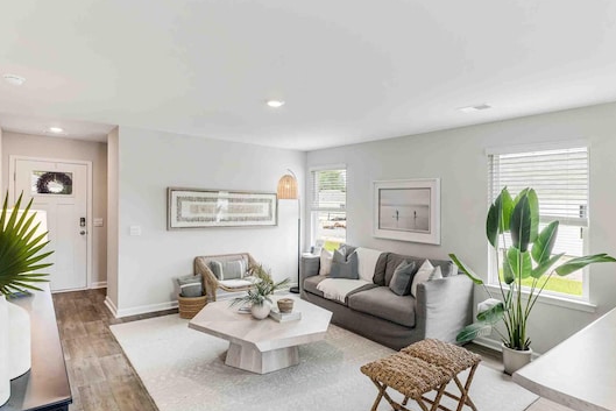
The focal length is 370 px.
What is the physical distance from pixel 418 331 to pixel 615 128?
2465 mm

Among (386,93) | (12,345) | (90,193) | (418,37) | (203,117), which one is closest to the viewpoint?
(12,345)

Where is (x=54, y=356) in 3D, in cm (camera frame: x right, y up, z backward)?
(-107, -64, -153)

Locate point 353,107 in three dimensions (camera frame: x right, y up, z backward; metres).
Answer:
(0.44, 0.94, -3.58)

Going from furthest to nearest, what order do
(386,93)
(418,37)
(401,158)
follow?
(401,158), (386,93), (418,37)

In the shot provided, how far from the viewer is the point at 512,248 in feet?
10.5

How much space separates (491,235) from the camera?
3.34 meters

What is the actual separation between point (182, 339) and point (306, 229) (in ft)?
10.1

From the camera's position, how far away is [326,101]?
340 centimetres

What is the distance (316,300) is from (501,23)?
381 centimetres

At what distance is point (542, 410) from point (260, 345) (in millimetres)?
2141

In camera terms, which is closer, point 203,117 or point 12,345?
point 12,345

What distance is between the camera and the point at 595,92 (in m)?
2.95

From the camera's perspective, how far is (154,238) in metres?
4.92

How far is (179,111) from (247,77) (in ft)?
4.51

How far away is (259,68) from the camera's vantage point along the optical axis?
2.60 meters

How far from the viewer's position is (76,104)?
362 cm

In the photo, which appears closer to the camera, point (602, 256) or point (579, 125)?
point (602, 256)

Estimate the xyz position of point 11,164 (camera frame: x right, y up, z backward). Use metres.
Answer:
(-4.22, 0.58, -5.24)

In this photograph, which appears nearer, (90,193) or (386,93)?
(386,93)

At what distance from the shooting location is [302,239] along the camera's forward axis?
653 cm

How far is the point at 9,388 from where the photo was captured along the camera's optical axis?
1.20 metres

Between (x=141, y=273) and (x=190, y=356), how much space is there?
179 cm
